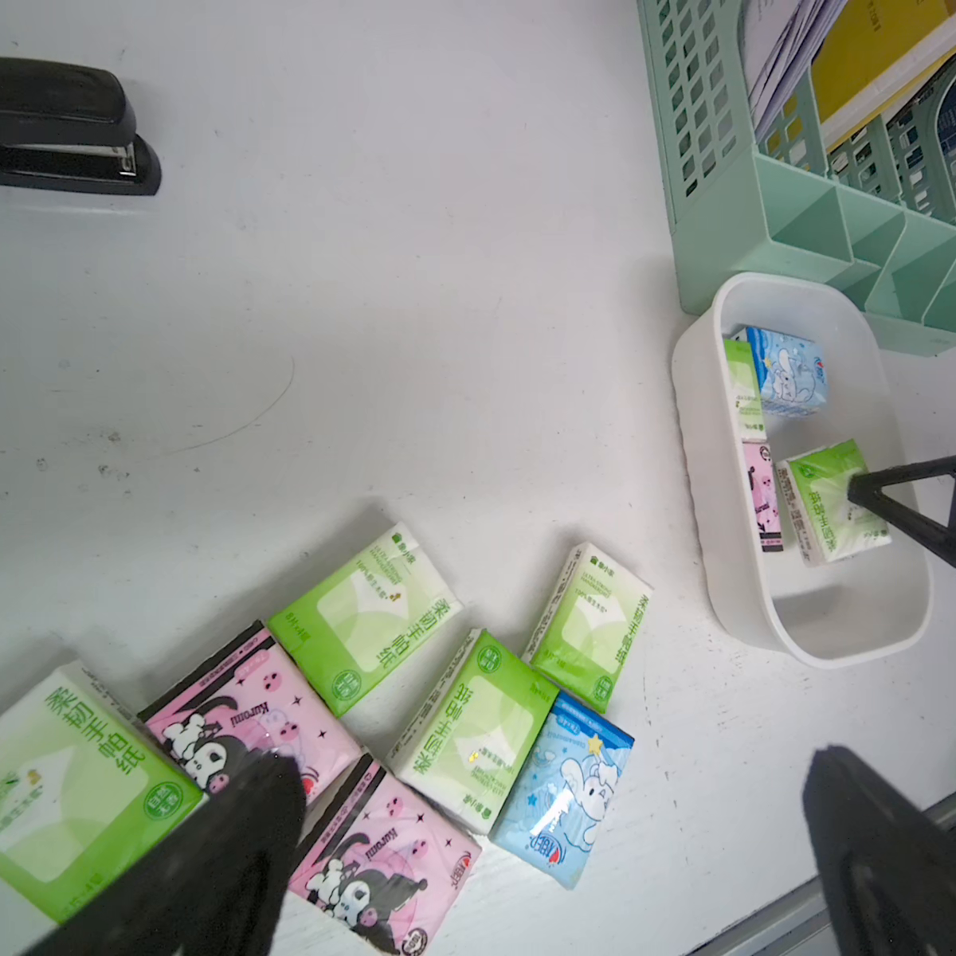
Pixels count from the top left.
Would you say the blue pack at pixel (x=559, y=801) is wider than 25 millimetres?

yes

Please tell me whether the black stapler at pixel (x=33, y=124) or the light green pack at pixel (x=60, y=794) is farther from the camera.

black stapler

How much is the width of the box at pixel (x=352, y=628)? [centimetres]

5.0

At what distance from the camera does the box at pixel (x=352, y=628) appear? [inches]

9.8

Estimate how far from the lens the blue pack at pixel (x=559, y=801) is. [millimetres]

272

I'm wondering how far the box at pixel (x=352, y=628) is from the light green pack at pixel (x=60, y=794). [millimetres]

111

